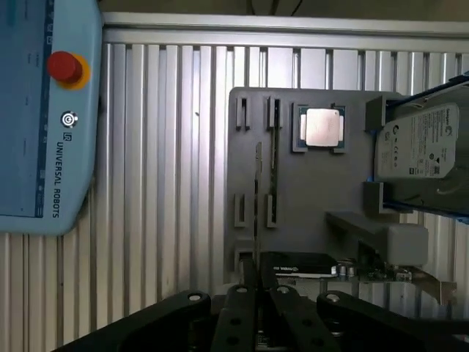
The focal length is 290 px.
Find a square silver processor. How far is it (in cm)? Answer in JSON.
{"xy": [321, 125], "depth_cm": 32.4}
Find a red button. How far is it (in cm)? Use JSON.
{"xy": [64, 67], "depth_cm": 27.6}
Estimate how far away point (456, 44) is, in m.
0.348
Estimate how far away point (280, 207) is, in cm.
33.8
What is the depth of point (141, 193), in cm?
34.2
